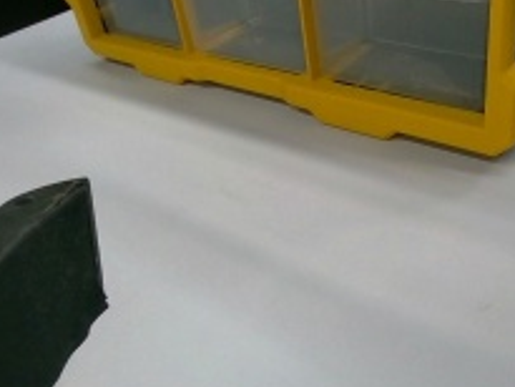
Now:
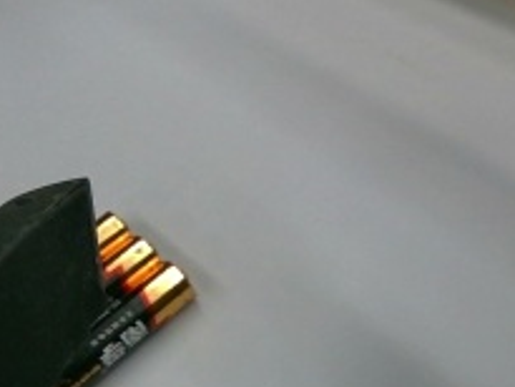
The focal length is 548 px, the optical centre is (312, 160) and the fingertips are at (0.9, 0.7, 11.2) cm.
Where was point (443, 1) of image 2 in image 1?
[271, 145]
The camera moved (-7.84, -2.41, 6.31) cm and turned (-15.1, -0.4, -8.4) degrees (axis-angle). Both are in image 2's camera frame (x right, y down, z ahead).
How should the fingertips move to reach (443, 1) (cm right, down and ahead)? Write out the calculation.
Same point in image 1: (271, 145)
Lens distortion: small
Corrected for the turn = (271, 145) rotated by (15.1, 0.4, 8.4) degrees = (287, -9)
Disparity in x = 287 - 443 = -156 px
Pixels from centre = 287 - 312 = -25 px
Depth = (focal length * move right - pixels from centre * move ahead) / disparity = (548 * (-7.84) - (-25) * 6.31) / (-156) = (-4296.32 - (-157.75)) / (-156) = -4138.57 / (-156) = 26.5 cm
Right of the camera = (x - centre x) * depth / focal length = (443 - 312) * 26.5 / 548 = 6.3 cm
Down from the camera = (y - centre y) * depth / focal length = (1 - 160) * 26.5 / 548 = -7.7 cm
Offset = (right, down, depth) - fingertips = (6.3, -7.7, 26.5) - (0.9, 0.7, 11.2) = (5.4, -8.4, 15.3) cm
Between the fingers? no
